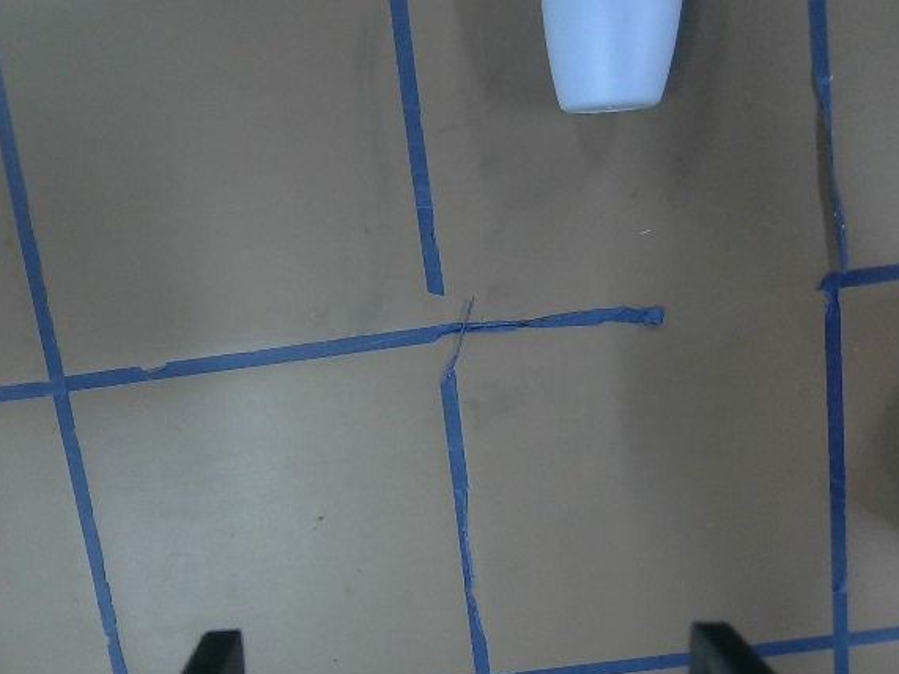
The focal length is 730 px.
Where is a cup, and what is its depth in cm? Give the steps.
Location: (613, 49)
Edge pixels: (548, 56), (673, 56)
Span in the image = 673 - 548 = 125 px
Actual span ~ 6.2 cm
Distance = focal length * actual span / span in the image = 730 * 6.2 / 125 = 36.2 cm
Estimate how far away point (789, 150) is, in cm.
42.5
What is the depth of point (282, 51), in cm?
42.2
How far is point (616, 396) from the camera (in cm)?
45.3
